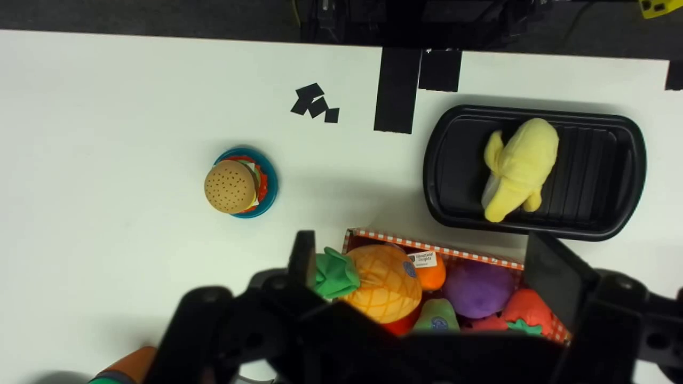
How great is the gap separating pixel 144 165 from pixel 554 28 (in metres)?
1.213

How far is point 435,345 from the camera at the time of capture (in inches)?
3.60

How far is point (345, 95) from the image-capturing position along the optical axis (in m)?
0.521

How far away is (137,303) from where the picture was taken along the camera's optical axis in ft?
2.022

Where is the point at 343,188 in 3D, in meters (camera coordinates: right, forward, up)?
(0.000, 0.541, 0.008)

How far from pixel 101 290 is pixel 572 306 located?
0.682 m

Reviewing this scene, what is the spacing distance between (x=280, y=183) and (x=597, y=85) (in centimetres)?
42.3

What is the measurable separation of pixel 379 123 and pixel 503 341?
44.7 centimetres

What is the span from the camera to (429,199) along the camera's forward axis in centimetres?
50.0

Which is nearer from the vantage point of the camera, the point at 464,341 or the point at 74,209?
the point at 464,341

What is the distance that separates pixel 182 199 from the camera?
0.575 metres

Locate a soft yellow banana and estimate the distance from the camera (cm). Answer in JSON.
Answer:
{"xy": [525, 159], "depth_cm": 44.7}

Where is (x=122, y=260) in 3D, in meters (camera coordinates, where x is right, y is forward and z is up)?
(-0.341, 0.606, -0.104)

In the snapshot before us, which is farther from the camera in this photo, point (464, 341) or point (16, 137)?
point (16, 137)

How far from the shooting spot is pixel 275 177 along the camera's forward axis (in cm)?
54.4

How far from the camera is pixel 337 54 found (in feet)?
1.684

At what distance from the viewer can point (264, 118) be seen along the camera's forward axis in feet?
1.771

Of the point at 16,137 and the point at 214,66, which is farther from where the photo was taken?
the point at 16,137

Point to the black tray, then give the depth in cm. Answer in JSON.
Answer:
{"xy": [464, 159], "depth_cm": 51.2}
